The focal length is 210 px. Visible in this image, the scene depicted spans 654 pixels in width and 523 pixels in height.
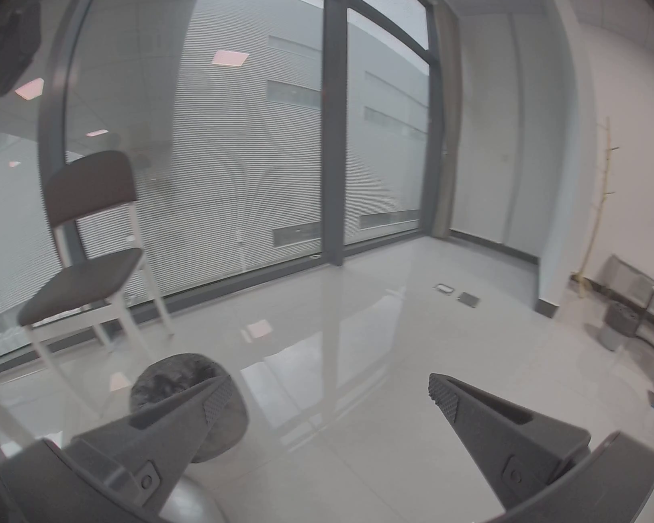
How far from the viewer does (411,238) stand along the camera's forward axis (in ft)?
7.03

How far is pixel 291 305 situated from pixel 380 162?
137.3cm

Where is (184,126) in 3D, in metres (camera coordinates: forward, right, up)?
(0.782, -0.679, 0.656)

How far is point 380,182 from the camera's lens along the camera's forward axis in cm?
172.6

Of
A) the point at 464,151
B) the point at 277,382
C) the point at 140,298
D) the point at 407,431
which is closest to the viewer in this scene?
the point at 407,431

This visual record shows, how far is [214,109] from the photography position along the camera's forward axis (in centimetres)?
83.7

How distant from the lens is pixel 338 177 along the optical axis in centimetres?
128.1

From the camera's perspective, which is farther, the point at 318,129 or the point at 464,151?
the point at 464,151

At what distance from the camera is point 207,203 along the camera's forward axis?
0.97 meters

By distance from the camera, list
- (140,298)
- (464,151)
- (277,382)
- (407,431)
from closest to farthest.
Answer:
(407,431)
(277,382)
(140,298)
(464,151)

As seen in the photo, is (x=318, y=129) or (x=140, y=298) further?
(x=318, y=129)

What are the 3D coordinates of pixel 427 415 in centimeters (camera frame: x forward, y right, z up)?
(47.1, 29.2, -43.9)

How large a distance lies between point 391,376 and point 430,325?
35.9 cm

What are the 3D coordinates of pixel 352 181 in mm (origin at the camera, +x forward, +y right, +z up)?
(1521, 191, 604)

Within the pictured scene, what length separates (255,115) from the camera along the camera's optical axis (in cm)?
97.6

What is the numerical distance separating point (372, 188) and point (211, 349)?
62.59 inches

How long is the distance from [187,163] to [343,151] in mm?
890

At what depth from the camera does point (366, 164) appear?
1.56 m

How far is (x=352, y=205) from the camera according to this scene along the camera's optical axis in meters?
1.60

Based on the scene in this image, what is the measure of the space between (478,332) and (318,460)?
835mm

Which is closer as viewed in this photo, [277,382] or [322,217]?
[277,382]

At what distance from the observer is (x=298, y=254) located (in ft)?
4.68

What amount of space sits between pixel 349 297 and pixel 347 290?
0.07 meters
